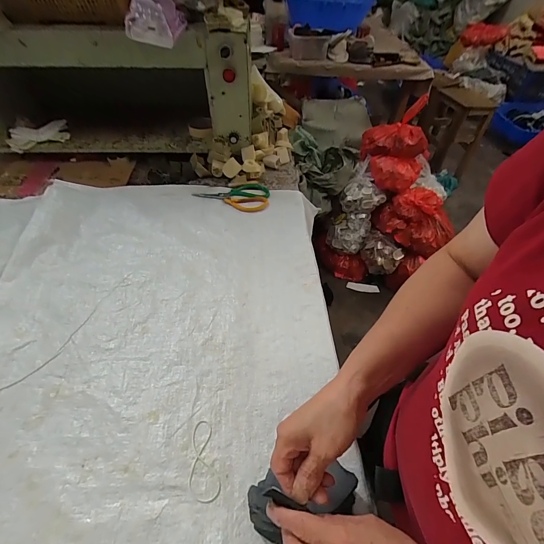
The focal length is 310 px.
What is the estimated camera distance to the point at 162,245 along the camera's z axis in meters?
0.691

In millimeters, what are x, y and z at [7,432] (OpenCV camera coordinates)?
(-376, 228, 447)

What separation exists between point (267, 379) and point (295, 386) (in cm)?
4.6

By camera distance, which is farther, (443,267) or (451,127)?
(451,127)

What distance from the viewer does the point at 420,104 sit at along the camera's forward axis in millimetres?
1378

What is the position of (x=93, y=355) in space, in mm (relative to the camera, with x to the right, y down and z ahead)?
(-299, 140, 527)

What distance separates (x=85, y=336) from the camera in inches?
21.63

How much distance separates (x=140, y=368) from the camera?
51.6 centimetres

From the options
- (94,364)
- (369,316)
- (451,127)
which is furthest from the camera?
(451,127)

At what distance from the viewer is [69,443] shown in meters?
0.441

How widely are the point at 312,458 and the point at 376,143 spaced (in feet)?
4.680

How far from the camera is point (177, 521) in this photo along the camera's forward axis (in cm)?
39.1

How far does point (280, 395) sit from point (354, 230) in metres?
1.137

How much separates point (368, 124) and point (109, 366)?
5.603 feet

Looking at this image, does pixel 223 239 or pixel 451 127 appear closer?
pixel 223 239

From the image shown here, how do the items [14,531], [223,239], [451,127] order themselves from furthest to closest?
[451,127], [223,239], [14,531]

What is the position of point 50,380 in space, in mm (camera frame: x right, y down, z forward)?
(-351, 171, 498)

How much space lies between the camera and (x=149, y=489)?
410mm

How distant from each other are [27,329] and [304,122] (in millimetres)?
1411

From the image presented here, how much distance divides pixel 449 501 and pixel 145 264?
1.999ft

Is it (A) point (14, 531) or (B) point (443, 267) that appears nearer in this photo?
(B) point (443, 267)

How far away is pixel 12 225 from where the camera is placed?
0.702 meters

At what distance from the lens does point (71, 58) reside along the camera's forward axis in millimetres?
710
